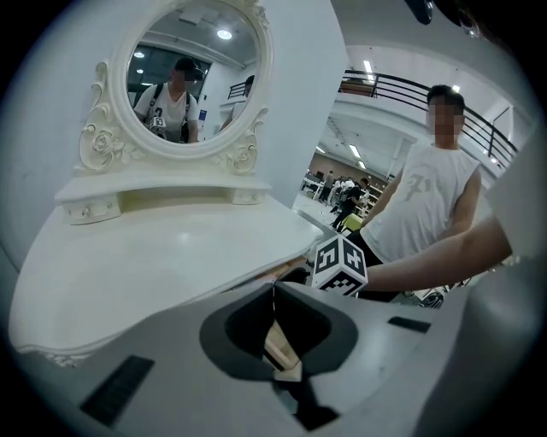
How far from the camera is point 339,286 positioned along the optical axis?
0.166 metres

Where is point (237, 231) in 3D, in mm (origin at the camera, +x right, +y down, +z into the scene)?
(-102, 36, 373)

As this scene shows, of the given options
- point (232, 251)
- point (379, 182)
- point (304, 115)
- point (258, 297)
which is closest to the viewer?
point (258, 297)

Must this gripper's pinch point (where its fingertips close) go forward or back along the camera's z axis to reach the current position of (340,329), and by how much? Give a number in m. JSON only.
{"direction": "back", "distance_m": 0.066}

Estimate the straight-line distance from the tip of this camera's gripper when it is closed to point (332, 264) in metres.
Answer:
0.102

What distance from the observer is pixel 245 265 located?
277mm

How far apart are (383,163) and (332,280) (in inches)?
213.42

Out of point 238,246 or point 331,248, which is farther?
point 238,246

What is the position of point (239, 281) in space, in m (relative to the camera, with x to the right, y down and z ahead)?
(-0.066, 0.127, 0.247)

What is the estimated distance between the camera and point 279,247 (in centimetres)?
37.4

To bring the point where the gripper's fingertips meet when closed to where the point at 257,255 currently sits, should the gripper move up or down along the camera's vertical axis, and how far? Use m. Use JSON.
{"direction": "down", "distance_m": 0.038}

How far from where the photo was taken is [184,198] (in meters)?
0.421

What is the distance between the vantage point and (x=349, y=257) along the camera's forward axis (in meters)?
0.171

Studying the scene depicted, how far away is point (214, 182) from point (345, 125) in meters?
4.201

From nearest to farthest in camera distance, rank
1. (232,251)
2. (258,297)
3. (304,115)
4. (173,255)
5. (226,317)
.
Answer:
1. (226,317)
2. (258,297)
3. (173,255)
4. (232,251)
5. (304,115)

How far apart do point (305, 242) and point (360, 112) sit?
321.7 cm

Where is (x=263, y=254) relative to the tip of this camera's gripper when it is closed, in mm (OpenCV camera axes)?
(-29, 38, 218)

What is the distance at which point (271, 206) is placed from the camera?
0.624 metres

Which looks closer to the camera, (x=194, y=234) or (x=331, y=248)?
(x=331, y=248)

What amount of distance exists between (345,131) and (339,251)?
15.527 ft

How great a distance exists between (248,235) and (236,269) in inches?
5.17

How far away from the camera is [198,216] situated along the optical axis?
370 mm

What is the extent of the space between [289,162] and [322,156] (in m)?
4.816

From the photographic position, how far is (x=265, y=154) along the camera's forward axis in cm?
61.6

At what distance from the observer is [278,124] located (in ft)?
1.842

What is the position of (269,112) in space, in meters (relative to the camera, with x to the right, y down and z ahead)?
(-0.009, -0.489, 0.488)
